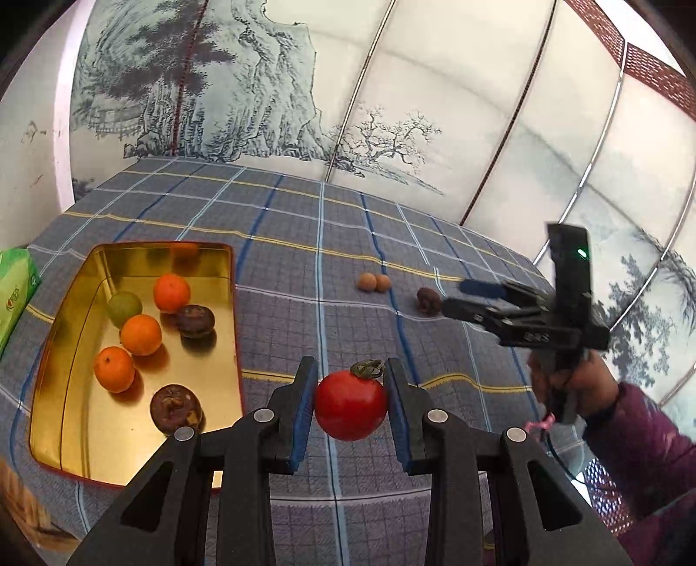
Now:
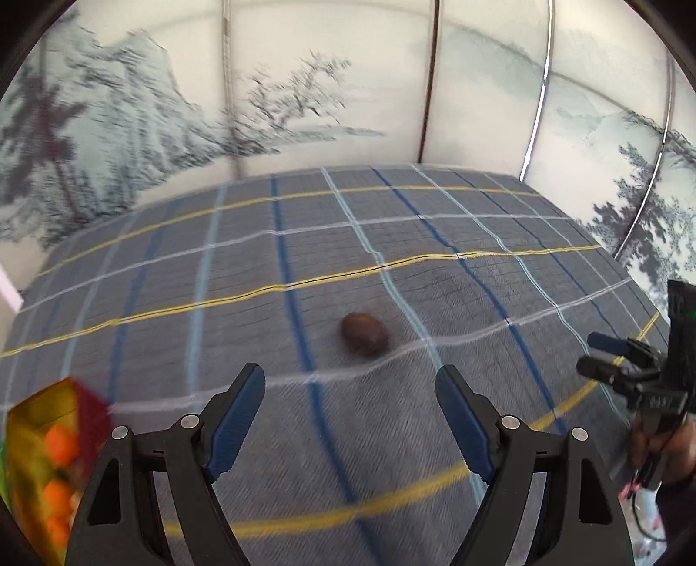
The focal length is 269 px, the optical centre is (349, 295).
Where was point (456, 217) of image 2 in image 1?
[482, 269]
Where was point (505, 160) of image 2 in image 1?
[526, 245]
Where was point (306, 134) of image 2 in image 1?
[388, 171]
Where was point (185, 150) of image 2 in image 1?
[294, 141]
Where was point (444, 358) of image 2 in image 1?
[468, 331]
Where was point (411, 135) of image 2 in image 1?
[462, 202]
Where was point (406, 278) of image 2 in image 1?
[449, 287]
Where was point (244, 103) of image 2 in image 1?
[355, 128]
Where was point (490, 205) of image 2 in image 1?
[505, 270]
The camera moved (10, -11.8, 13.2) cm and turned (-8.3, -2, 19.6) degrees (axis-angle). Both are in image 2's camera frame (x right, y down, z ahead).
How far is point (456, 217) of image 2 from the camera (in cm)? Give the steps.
In image 1: (482, 269)
Lens distortion: too large to triangulate
Depth: about 40.7 cm
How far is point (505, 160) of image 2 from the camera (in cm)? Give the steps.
In image 1: (526, 245)
Lens distortion: too large to triangulate
Depth: about 74.4 cm
